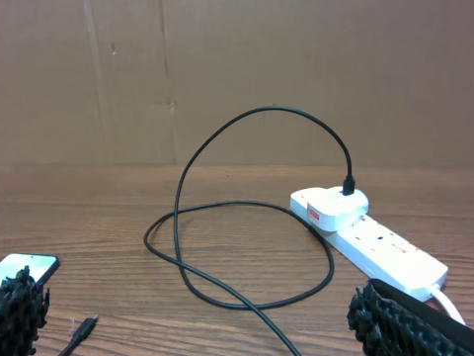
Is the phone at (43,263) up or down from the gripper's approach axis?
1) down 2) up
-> 1
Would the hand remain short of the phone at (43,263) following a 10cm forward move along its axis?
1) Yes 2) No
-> 1
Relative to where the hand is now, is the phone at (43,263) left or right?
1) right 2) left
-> 2
